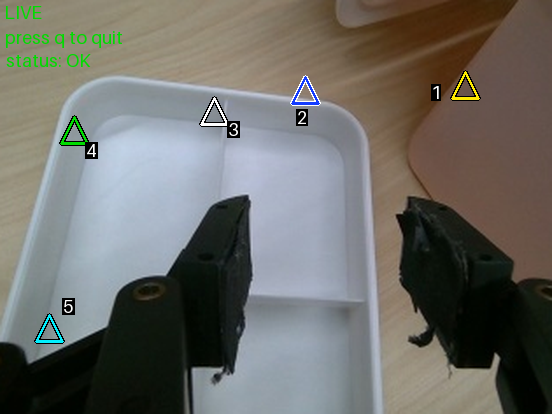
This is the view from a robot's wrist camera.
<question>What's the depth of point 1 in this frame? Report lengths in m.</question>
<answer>I'd say 0.168 meters.</answer>
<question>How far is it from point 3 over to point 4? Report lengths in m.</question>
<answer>Estimated: 0.074 meters.</answer>
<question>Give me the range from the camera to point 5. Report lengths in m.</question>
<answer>Somewhere near 0.183 meters.</answer>
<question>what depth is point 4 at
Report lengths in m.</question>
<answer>It's roughly 0.203 meters from the lens.</answer>
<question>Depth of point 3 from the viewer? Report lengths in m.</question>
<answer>I'd estimate 0.225 meters.</answer>
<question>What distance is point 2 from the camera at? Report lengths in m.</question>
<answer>Point 2 sits about 0.251 meters away.</answer>
